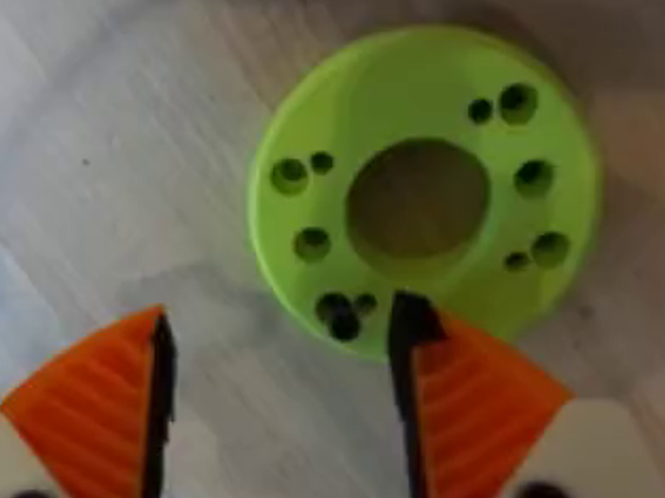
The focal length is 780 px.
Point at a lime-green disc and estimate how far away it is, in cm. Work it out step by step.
Pixel: (428, 83)
Endpoints: (250, 213), (597, 162)
Size in pixels = √((597 − 250)² + (213 − 162)²) = 351 px
Real size ≈ 8.8 cm
Depth = focal length × real size ÷ size in pixels = 780 × 8.8 ÷ 351 = 19.6 cm
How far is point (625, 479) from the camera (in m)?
0.146
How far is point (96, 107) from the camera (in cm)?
22.0
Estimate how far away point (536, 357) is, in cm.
23.3
